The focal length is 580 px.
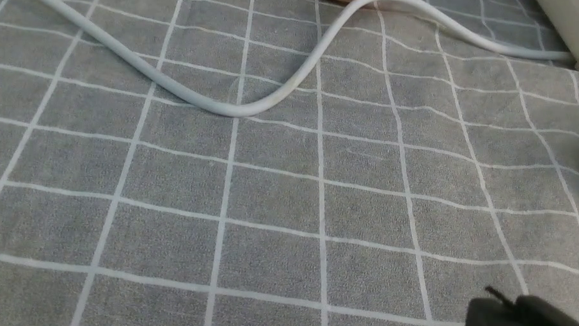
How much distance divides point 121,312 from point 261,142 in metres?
0.119

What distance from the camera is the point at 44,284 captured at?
20.2cm

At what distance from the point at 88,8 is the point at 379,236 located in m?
0.208

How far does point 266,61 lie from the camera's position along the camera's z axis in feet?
1.152

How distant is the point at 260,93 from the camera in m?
0.324

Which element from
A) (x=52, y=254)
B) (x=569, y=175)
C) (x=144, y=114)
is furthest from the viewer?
(x=569, y=175)

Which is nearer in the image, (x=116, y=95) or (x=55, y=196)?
(x=55, y=196)

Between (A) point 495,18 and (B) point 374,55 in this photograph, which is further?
(A) point 495,18

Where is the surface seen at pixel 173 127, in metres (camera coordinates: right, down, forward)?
(-0.056, -0.017, 0.281)

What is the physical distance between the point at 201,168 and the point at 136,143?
3.2 cm

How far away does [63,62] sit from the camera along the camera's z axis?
0.962 feet

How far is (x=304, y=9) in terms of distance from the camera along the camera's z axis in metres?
0.415

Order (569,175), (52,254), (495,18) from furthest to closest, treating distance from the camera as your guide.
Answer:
(495,18)
(569,175)
(52,254)

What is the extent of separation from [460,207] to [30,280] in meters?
0.207

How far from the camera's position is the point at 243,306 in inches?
8.60

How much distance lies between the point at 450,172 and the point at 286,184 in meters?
0.102

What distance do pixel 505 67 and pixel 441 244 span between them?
205 mm

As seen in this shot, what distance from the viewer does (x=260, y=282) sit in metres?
0.229

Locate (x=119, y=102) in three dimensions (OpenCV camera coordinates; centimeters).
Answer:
(-8.3, -3.0, 28.3)

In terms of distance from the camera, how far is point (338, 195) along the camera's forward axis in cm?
28.1

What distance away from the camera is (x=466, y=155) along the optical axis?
1.107 feet

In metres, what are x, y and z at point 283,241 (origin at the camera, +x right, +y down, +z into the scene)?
(-0.002, 0.034, 0.248)

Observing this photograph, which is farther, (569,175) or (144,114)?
(569,175)
